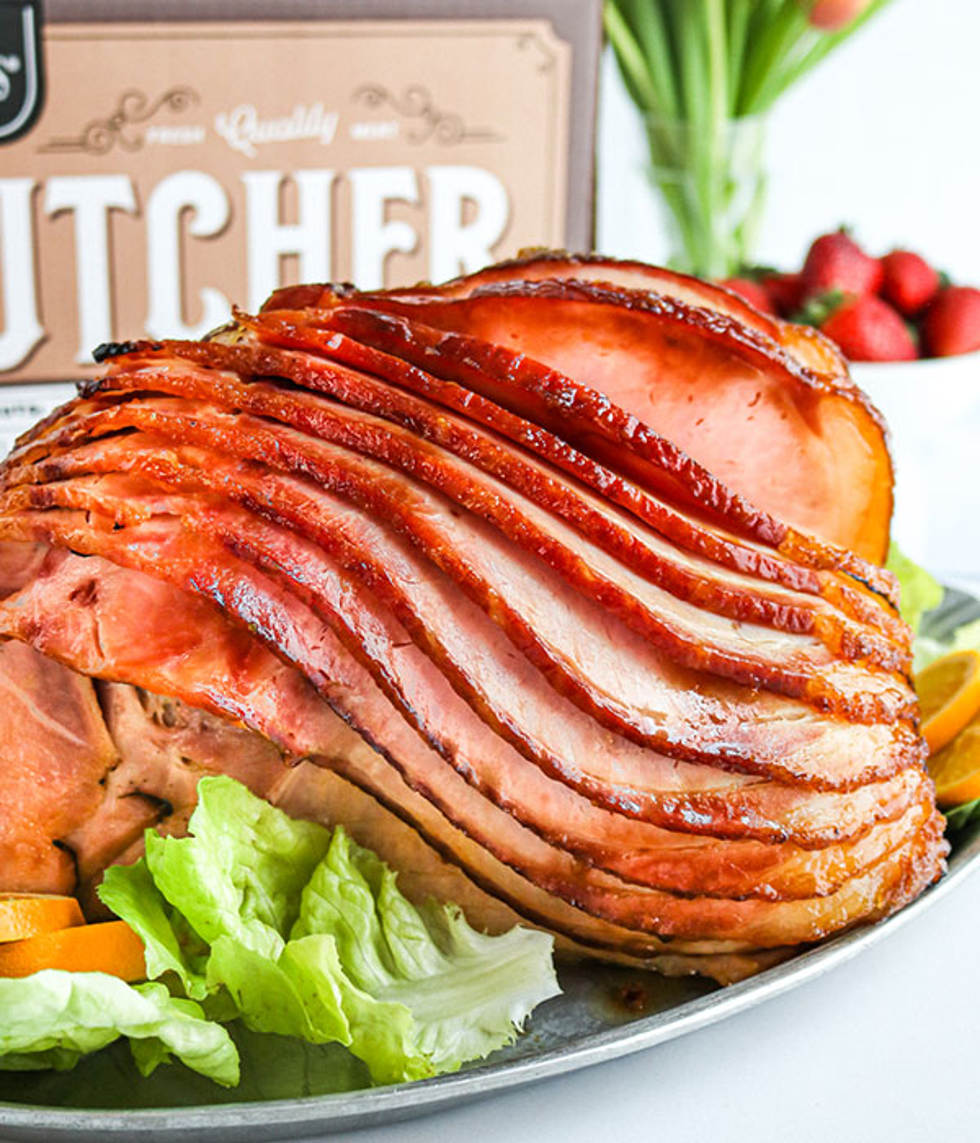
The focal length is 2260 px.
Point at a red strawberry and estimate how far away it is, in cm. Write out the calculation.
Location: (869, 330)
Edges: (828, 317), (915, 348)
Span in pixels = sqrt((915 - 828)^2 + (348 - 317)^2) = 92 px
Real span ≈ 3.4 cm
Depth = focal length * real span / span in pixels = 2260 * 3.4 / 92 = 83.5 cm
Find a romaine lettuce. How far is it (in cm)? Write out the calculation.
Location: (322, 941)
Edges: (113, 869), (521, 1022)
Span in pixels = sqrt((521 - 113)^2 + (1022 - 869)^2) = 436 px
Real span ≈ 10.2 cm
Depth = focal length * real span / span in pixels = 2260 * 10.2 / 436 = 52.9 cm
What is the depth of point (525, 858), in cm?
53.8
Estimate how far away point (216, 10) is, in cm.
91.1
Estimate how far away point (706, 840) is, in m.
0.539
